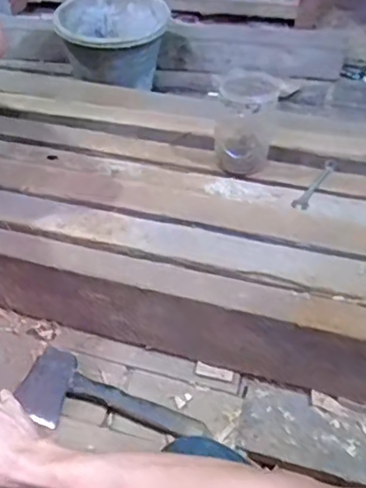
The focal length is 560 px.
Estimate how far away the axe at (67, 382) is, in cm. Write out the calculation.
Edges: (45, 349), (211, 437)
Real size across the line of sight ≈ 25.9 cm
Size in pixels = √((211 - 45)² + (437 - 349)²) = 188 px
Depth = focal length × real size / size in pixels = 560 × 25.9 / 188 = 77.1 cm
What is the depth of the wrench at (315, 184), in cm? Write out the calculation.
Edges: (336, 162), (296, 208)
Real size across the line of sight ≈ 10.4 cm
Size in pixels = √((336 - 296)² + (208 - 162)²) = 61 px
Depth = focal length × real size / size in pixels = 560 × 10.4 / 61 = 95.5 cm
